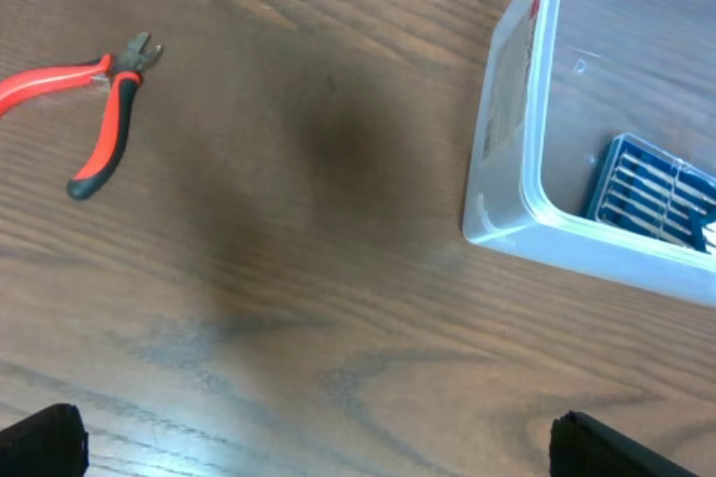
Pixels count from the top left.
1. Shift the hand to face the container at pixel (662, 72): how much over and up or down?
A: left: 25 cm and up: 5 cm B: left: 25 cm and down: 5 cm C: right: 25 cm and down: 5 cm D: right: 25 cm and up: 5 cm
D
2. how far till the fingertips are even with the container
A: 30 cm B: 50 cm
A
3. fingertips to the red pliers under 20 cm?
A: No B: Yes
A
